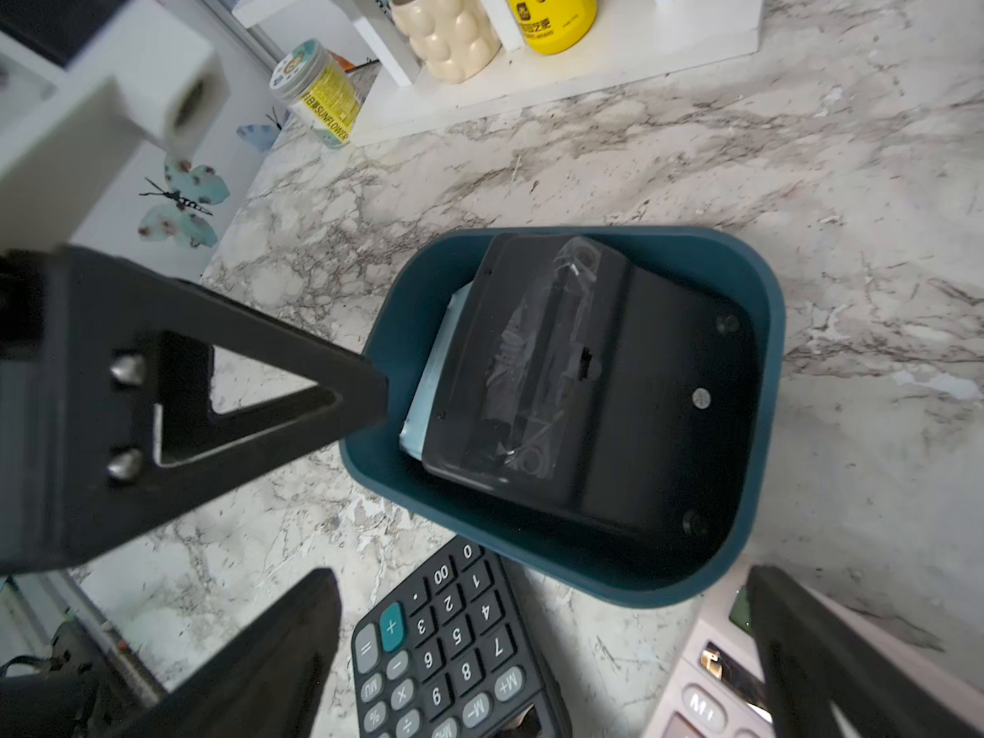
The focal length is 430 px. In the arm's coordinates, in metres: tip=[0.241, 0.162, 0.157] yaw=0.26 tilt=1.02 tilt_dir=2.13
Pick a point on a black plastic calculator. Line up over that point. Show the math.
Black plastic calculator: at (632, 398)
Spot straight below the gripper: (632, 598)
Gap right in the picture ≈ 0.009 m
Gap up in the picture ≈ 0.073 m
Picture right, in the arm's axes = (cos(yaw), sin(yaw)) = (cos(0.26), sin(0.26)) = (0.966, 0.257)
Picture up, in the arm's axes = (-sin(yaw), cos(yaw)) = (-0.257, 0.966)
Move = gap right × picture right + gap up × picture up = 0.009 × (0.966, 0.257) + 0.073 × (-0.257, 0.966) = (-0.010, 0.073) m
New position = tip + move = (0.241, 0.162) + (-0.010, 0.073) = (0.231, 0.235) m
Length of the move = √((-0.010)² + 0.073²) = 0.074 m
Already lined up (within 0.02 m)? 0.074 ≥ 0.02, so no
